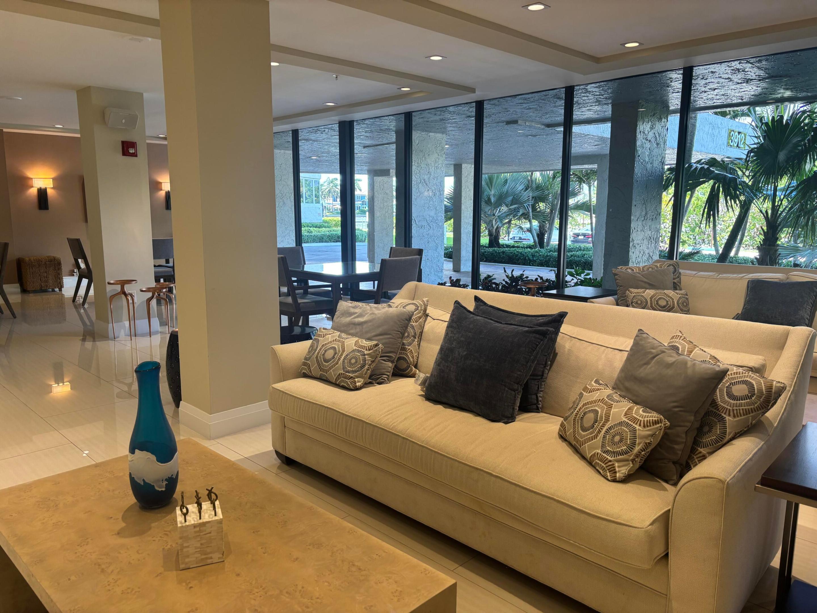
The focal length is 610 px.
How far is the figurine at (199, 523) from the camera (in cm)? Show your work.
Endpoints: (196, 489), (199, 566)
Real size ≈ 20.6 cm
Size in pixels = √((199 − 196)² + (566 − 489)²) = 77 px
Depth = focal length × real size ÷ size in pixels = 610 × 20.6 ÷ 77 = 163.2 cm
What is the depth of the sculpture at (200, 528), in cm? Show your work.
Endpoints: (196, 489), (200, 566)
Real size ≈ 20.5 cm
Size in pixels = √((200 − 196)² + (566 − 489)²) = 77 px
Depth = focal length × real size ÷ size in pixels = 610 × 20.5 ÷ 77 = 162.4 cm
